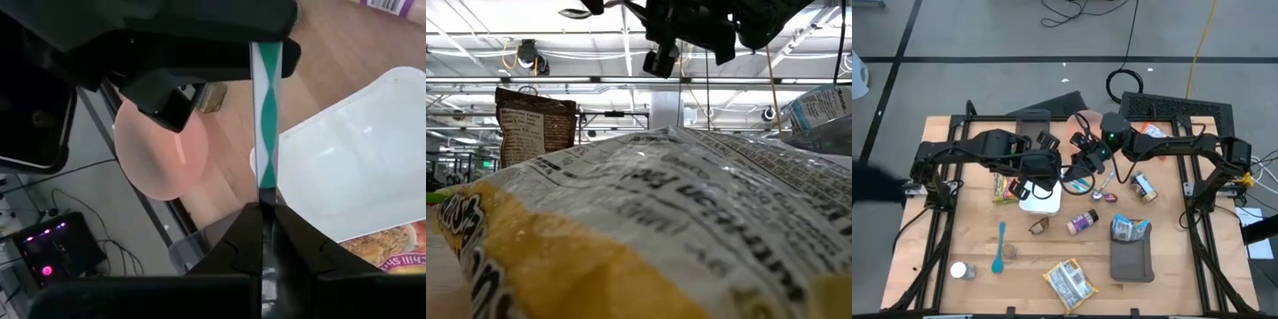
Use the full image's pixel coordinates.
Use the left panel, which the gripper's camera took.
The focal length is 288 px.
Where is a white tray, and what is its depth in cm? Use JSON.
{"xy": [375, 159], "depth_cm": 34.7}
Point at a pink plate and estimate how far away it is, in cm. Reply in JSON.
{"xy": [162, 145], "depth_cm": 50.9}
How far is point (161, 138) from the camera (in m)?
0.507
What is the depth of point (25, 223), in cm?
280.9
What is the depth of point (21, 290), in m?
2.247
